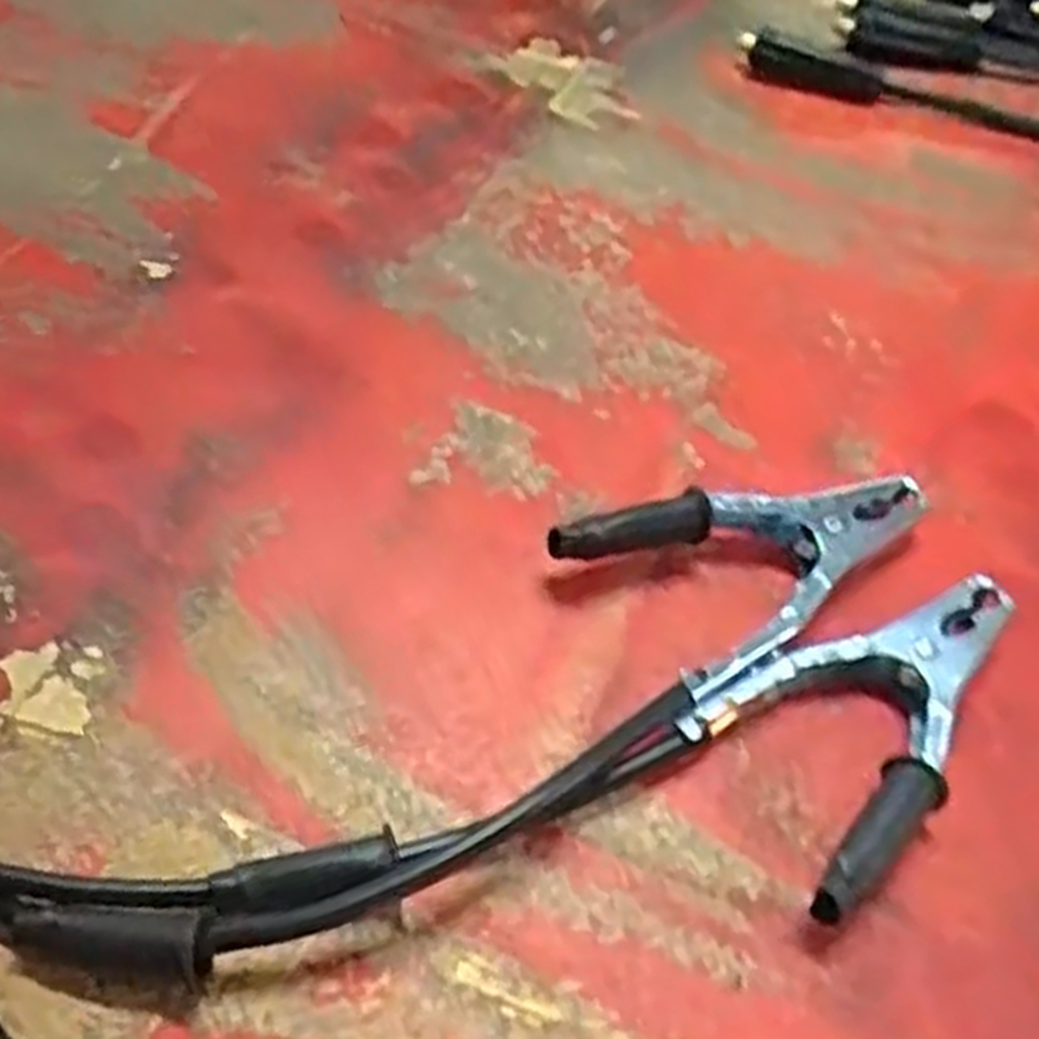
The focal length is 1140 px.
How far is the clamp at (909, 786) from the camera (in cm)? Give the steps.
Edges: (984, 575), (821, 923)
True size ≈ 13.3 cm
Size in the image = √((984 - 821)² + (923 - 575)²) = 384 px
Depth = focal length · true size / size in the image = 1140 · 13.3 / 384 = 39.5 cm
